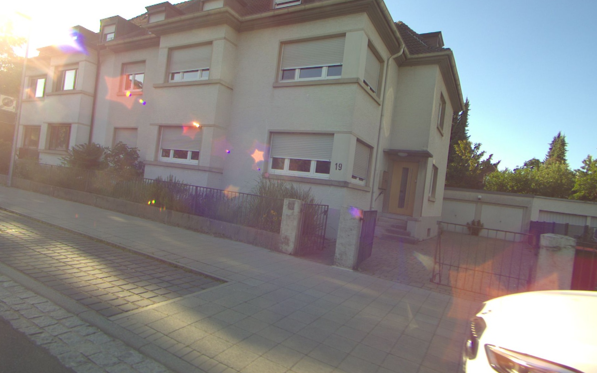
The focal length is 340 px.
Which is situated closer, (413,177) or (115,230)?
(115,230)

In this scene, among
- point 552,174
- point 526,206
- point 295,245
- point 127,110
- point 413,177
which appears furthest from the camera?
point 552,174

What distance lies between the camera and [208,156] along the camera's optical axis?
11931 mm

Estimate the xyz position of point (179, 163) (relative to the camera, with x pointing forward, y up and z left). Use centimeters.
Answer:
(1287, 84, 460)

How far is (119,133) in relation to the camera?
15973mm

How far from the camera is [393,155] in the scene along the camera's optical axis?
13.7 metres

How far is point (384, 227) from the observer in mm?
12859

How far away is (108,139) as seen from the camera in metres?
16.2

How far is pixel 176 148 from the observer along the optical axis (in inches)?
511

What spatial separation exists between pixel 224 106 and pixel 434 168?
9788mm

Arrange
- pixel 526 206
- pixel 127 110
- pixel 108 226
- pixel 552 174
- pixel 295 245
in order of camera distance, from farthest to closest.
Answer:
1. pixel 552 174
2. pixel 526 206
3. pixel 127 110
4. pixel 108 226
5. pixel 295 245

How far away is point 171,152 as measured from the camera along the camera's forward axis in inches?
517

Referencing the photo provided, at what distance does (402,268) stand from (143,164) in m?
10.9

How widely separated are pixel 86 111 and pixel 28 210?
9140 millimetres

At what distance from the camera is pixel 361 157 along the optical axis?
37.6 feet

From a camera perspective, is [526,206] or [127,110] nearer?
[127,110]

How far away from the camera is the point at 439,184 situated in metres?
16.9

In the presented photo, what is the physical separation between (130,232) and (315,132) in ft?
19.5

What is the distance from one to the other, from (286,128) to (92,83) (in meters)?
11.9

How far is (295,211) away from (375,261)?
7.56 feet

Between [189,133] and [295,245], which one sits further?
[189,133]

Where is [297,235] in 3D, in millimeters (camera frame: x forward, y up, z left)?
(7404, -1036, 33)

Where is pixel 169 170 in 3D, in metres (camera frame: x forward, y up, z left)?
(12.86, 0.59, 5.00)
